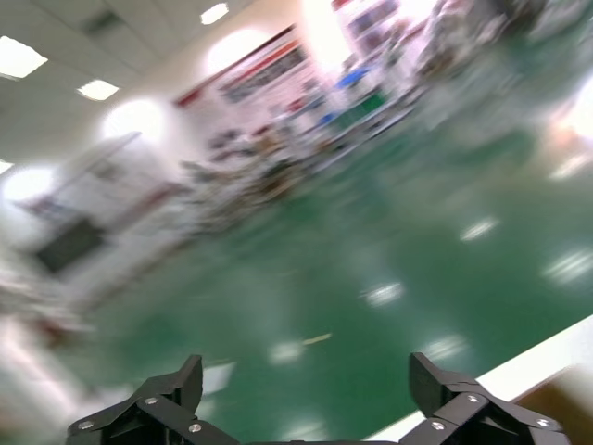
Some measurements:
Which one is closer up, the spot at pixel x=341, y=288 or the spot at pixel x=146, y=137?

The spot at pixel x=341, y=288

Distance of the spot at pixel x=404, y=93 from the lens? (Unit: m) No need to be exact.

6.7 m

What's the distance from my viewpoint to the spot at pixel x=94, y=83? (Unit: m) No need to be exact.

6.1 m

Is the spot at pixel x=22, y=117 nearer than 3 m to the camera or not? Answer yes or no.

No

